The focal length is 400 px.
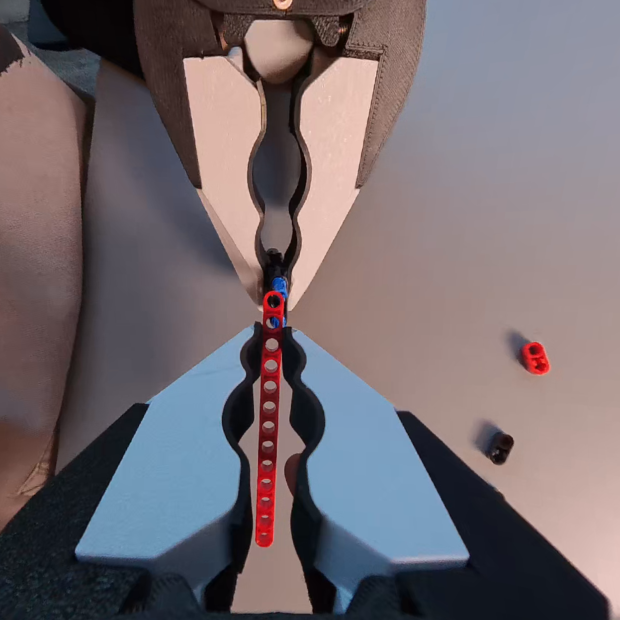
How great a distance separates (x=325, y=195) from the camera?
166mm

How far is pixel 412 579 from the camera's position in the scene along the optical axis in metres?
0.06

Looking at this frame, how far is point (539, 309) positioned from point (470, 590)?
0.581 feet

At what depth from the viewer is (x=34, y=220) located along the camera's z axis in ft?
0.77

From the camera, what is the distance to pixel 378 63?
148 mm

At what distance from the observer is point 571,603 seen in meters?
0.06

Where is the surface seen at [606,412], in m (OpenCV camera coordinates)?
(0.135, 0.050, 0.193)

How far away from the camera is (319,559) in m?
0.07

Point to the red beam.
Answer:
(269,428)

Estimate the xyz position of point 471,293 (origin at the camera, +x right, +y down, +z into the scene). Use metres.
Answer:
(0.079, -0.005, 0.213)

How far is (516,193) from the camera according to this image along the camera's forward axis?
218 millimetres

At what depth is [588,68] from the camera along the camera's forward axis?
0.22 meters
